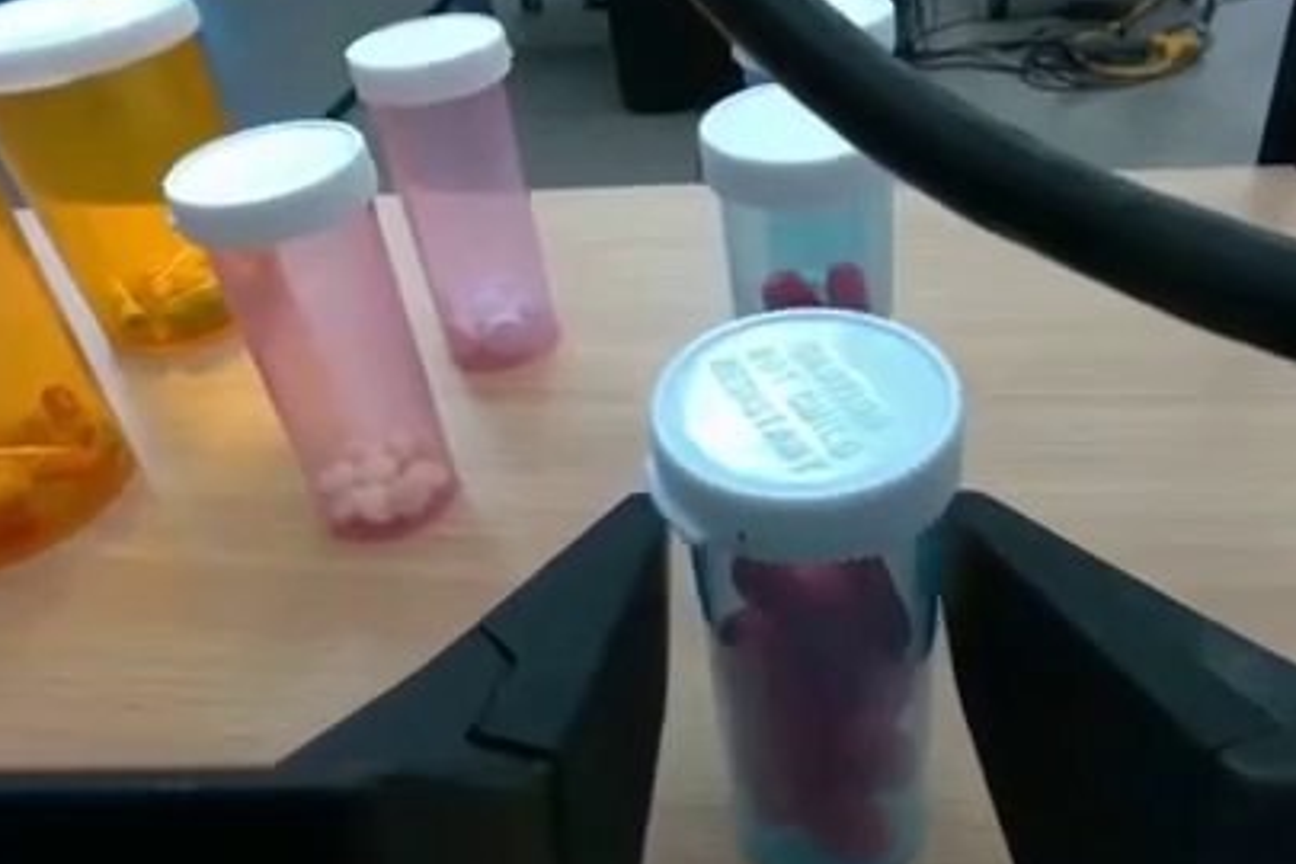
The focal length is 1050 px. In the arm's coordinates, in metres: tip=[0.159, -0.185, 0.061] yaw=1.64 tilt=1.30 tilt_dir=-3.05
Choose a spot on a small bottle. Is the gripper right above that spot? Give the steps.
Small bottle: at (808, 606)
Where the gripper would land: (832, 551)
Offset right in the picture ≈ -0.003 m
Offset up in the picture ≈ -0.018 m
Picture right, in the arm's axes = (cos(yaw), sin(yaw)) = (cos(1.64), sin(1.64)) = (-0.069, 0.998)
Picture up, in the arm's axes = (-sin(yaw), cos(yaw)) = (-0.998, -0.069)
Move = offset right × picture right + offset up × picture up = -0.003 × (-0.069, 0.998) + (-0.018) × (-0.998, -0.069) = (0.018, -0.002) m
Target = tip + move = (0.159, -0.185) + (0.018, -0.002) = (0.177, -0.187) m
Length of the move = √(0.018² + (-0.002)²) = 0.018 m
Lined up (within 0.02 m)? 0.018 < 0.02, so yes
